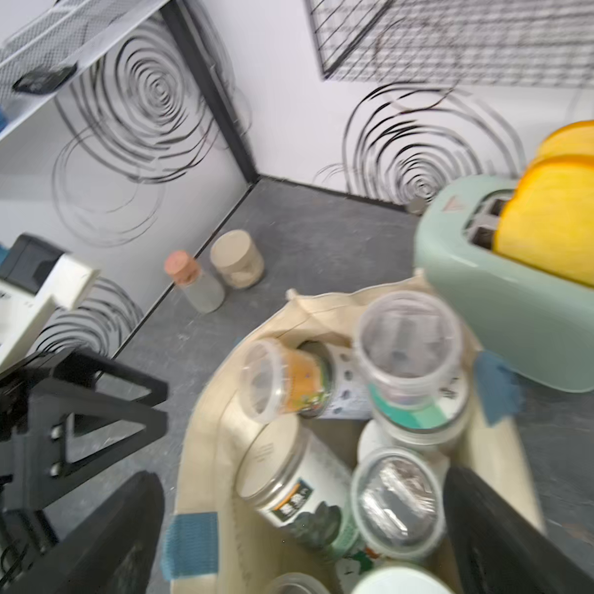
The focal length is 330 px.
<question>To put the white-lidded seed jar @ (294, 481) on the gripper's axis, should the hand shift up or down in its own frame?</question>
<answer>down</answer>
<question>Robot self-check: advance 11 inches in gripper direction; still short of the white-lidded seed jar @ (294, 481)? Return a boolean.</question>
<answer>false</answer>
